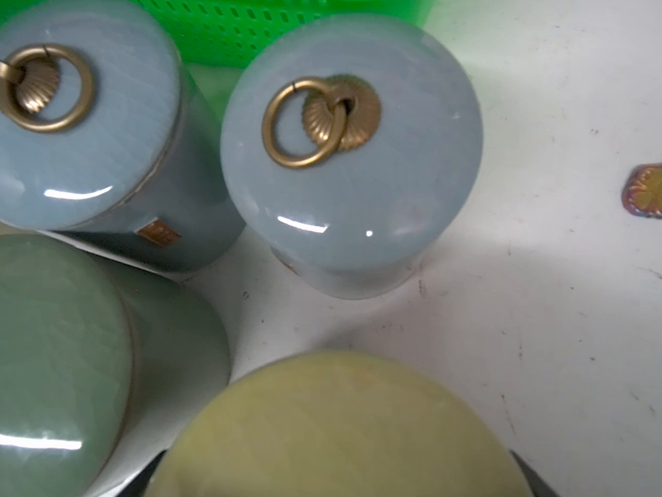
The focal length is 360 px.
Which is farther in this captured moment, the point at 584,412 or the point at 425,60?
the point at 584,412

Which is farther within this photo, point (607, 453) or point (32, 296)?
point (607, 453)

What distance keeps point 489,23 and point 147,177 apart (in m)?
0.207

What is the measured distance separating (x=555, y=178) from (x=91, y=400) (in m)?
0.217

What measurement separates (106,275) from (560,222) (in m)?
0.200

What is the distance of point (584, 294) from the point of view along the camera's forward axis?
0.175 meters

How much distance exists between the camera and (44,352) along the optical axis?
9.5cm

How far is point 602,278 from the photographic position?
17.6 cm

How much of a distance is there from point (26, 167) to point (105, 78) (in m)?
0.034

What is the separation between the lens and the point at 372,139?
0.333ft

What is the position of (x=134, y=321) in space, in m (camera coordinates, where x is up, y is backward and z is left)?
(-0.020, -0.107, 0.059)

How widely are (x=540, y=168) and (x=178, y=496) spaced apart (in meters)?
0.205

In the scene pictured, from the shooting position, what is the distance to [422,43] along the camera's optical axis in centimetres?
10.8

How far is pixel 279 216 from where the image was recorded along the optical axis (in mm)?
101

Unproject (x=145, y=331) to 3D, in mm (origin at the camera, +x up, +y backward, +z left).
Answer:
(-24, -111, 58)

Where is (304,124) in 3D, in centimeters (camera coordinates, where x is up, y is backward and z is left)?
(3.2, -10.1, 0.7)

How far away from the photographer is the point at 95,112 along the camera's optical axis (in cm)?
10.7

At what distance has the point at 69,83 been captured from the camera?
109mm

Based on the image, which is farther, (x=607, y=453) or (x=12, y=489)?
(x=607, y=453)

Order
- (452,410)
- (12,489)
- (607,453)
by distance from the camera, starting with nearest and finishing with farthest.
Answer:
(452,410) < (12,489) < (607,453)

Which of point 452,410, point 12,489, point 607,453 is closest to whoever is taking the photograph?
point 452,410

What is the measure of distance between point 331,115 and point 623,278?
17.0cm

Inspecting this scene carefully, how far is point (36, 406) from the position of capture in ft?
0.298
